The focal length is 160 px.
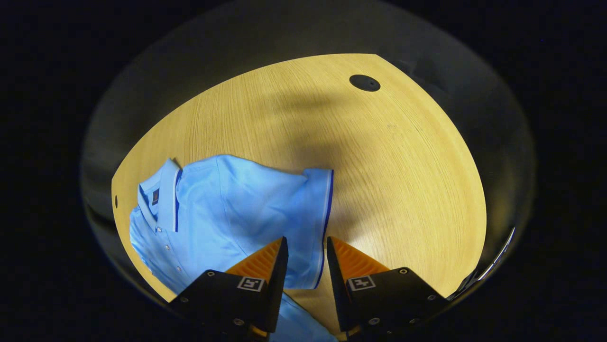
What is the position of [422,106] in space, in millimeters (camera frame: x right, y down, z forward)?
(202, -132, 175)

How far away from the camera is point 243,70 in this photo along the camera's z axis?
0.691 feet

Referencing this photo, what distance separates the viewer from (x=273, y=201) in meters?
0.155

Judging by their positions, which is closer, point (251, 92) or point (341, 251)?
point (341, 251)

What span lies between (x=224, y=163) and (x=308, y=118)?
119 millimetres

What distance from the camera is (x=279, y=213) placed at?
152mm

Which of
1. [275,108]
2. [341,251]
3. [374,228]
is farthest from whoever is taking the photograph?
[275,108]

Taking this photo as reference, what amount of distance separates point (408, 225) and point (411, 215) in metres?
0.013

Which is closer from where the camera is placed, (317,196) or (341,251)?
(341,251)

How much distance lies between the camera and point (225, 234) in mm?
145

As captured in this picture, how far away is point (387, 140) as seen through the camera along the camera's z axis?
0.164 m

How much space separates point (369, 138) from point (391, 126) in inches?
1.76

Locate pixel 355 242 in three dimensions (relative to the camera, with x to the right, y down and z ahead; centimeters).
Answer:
(5.4, 8.1, 13.9)

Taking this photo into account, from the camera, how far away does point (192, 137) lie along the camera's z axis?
0.188 metres

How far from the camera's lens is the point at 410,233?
134 millimetres

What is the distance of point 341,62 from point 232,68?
20.7 centimetres

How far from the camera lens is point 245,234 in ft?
0.480

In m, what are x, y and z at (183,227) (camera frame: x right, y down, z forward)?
(-0.166, 0.081, 0.147)

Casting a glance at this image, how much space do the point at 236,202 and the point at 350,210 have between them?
124 millimetres

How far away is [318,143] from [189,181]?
17.3 centimetres

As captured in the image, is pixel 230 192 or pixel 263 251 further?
pixel 230 192

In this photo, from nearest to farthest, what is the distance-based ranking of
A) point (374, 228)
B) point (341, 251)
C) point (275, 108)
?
point (341, 251) → point (374, 228) → point (275, 108)

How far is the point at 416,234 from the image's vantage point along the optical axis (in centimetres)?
13.2
